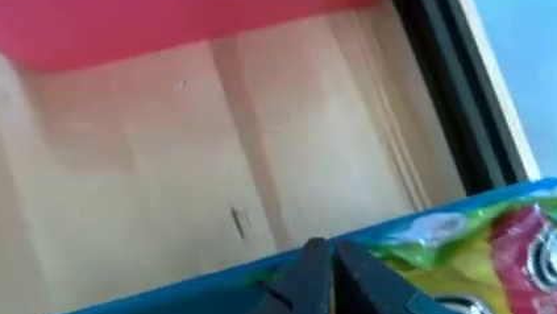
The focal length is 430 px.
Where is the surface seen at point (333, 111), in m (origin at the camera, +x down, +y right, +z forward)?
(-0.021, 0.025, 0.196)

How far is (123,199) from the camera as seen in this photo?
0.170m

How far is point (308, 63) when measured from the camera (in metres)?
0.198

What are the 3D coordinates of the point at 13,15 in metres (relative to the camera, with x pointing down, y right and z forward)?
(-0.040, -0.076, 0.127)

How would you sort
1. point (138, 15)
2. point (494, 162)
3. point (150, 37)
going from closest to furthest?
point (138, 15) → point (150, 37) → point (494, 162)

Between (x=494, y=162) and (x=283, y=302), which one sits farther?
(x=494, y=162)

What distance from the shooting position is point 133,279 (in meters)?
0.165

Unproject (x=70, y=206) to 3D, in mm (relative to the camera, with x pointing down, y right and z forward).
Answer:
(19, -80, 166)

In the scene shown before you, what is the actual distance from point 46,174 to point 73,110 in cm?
2.7

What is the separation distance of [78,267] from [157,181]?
0.044 metres

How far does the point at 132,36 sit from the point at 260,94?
56 mm

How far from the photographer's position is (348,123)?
19.6 centimetres

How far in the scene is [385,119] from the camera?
20.0cm

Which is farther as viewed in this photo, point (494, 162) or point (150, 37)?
point (494, 162)

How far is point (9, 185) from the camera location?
0.537ft

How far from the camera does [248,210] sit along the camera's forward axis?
7.06 inches

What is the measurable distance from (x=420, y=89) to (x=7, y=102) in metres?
0.178

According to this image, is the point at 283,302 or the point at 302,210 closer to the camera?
the point at 283,302

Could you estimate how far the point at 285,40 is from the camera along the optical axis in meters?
0.198

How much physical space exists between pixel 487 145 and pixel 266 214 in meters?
0.107

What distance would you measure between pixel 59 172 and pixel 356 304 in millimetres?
136

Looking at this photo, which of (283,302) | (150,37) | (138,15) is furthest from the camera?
(150,37)

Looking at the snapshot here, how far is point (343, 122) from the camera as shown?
7.70 inches
